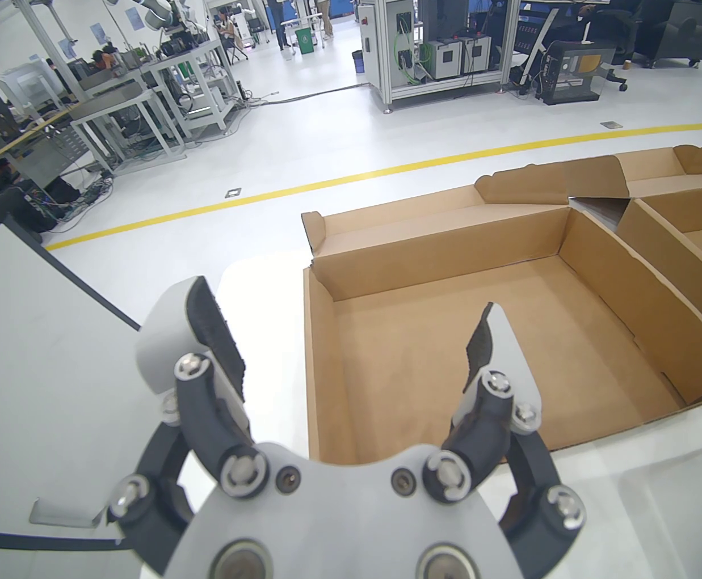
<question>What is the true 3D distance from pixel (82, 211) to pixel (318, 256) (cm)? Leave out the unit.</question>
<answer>357.9</answer>
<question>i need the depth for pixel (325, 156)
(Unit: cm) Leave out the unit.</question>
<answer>235.9</answer>
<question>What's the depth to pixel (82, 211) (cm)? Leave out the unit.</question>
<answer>255.6</answer>
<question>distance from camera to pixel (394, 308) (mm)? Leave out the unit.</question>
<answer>330</answer>
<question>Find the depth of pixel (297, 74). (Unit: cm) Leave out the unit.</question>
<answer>429.3</answer>
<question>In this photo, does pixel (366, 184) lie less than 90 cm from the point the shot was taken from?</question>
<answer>No.</answer>
